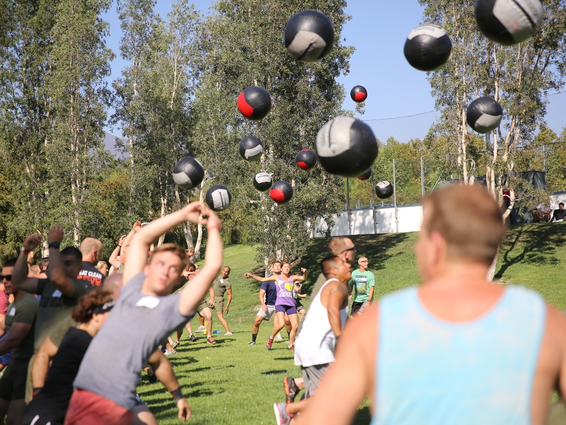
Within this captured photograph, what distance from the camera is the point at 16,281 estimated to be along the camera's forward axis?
561cm

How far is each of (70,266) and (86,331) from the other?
1.69 metres

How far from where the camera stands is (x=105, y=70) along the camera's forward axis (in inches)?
1328

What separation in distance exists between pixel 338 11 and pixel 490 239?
28.4 m

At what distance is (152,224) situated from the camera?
12.4ft

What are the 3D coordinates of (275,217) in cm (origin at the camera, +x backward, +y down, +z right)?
(-2621, 23, -32)

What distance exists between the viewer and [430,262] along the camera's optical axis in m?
1.73

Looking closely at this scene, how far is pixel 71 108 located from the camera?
32.7 metres

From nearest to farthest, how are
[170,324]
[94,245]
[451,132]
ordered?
[170,324] → [94,245] → [451,132]

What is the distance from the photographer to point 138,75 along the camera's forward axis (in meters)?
37.1

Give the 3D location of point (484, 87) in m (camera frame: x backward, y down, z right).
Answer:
(-23.13, -5.07, 8.17)

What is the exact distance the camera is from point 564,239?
24786 millimetres

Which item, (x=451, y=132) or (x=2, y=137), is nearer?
(x=451, y=132)

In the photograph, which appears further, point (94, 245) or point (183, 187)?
point (183, 187)

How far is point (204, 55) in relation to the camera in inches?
1459

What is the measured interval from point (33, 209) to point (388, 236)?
20.7m

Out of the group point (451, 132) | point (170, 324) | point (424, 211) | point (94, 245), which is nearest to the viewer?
point (424, 211)

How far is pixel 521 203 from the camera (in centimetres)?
2390

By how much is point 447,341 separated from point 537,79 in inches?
929

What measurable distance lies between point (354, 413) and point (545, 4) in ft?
78.1

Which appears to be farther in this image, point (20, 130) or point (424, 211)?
point (20, 130)

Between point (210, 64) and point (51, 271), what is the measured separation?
29901mm

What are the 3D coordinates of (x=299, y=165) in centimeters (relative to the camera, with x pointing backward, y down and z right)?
(-1454, -120, 42)
